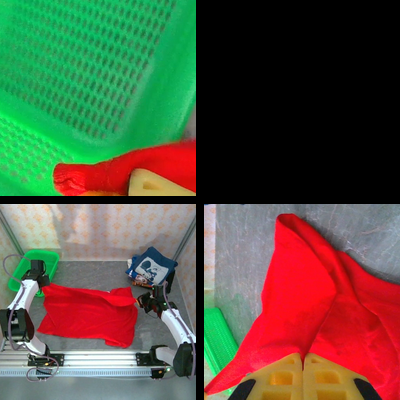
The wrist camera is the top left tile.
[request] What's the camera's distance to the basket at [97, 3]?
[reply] 0.274 m
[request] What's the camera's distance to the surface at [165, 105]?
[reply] 0.162 m
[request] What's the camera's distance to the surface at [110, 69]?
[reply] 0.263 m
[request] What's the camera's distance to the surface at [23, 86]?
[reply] 0.279 m
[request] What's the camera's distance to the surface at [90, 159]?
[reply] 0.250 m
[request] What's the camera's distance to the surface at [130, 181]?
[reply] 0.086 m
